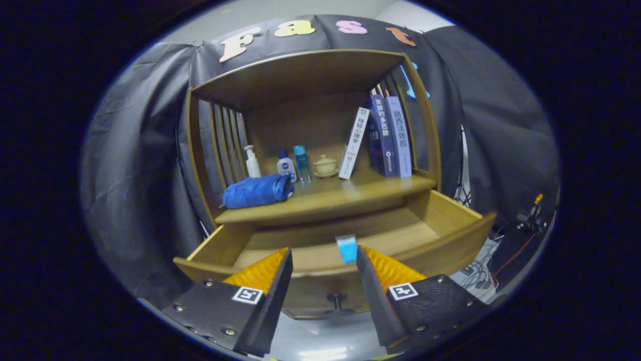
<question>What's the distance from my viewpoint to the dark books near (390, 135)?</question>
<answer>40.5 centimetres.</answer>
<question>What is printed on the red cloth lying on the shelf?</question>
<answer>The cloth lying on the shelf is blue, not red, and no print is discernible on it.</answer>
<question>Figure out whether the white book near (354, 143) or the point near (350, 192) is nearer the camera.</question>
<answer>The point near (350, 192).</answer>
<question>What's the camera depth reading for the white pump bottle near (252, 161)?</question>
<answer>53.8 centimetres.</answer>
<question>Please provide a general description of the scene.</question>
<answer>A wooden shelf unit with an open drawer stands before dark fabric, with colourful letters mounted above it. The shelf holds books, bottles, a small lidded pot and a rolled blue cloth. The two jaws of a gripper extend into the foreground.</answer>
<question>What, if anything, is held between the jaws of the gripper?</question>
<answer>A small blue and white object.</answer>
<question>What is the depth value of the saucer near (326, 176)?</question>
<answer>56.1 centimetres.</answer>
